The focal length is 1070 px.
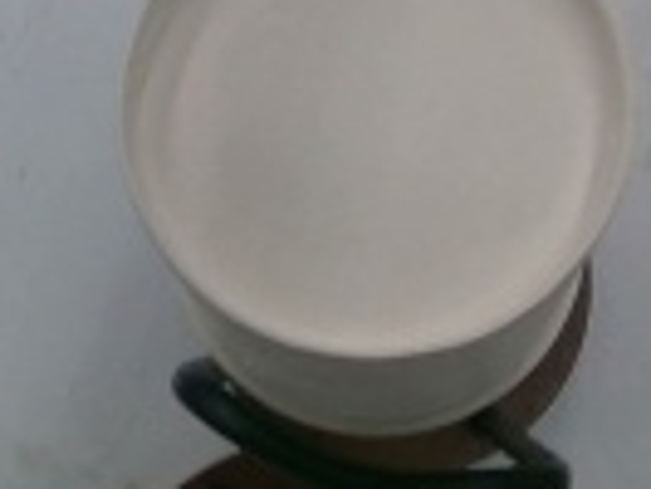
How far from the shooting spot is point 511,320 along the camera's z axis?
0.115m

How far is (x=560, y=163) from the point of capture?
0.386 feet

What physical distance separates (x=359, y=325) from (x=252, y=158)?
0.074ft

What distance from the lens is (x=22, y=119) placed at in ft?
1.043

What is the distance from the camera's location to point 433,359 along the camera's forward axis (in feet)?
0.384

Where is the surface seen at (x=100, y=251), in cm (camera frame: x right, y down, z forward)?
(-6.6, 0.2, 31.2)

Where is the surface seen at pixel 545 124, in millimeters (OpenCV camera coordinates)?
(24, -14, 118)

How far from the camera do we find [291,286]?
0.117m

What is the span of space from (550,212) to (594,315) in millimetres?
195

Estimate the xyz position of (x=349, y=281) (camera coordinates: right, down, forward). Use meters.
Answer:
(0.002, 0.004, 0.117)

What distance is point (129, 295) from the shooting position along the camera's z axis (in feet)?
1.016

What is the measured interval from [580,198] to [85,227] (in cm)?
22.0

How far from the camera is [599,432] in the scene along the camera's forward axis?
301 mm

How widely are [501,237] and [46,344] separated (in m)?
0.219

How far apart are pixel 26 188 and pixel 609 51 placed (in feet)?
0.759

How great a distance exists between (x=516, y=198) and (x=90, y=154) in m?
0.219

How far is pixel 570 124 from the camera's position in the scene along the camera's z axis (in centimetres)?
11.8

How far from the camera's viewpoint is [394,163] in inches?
4.70
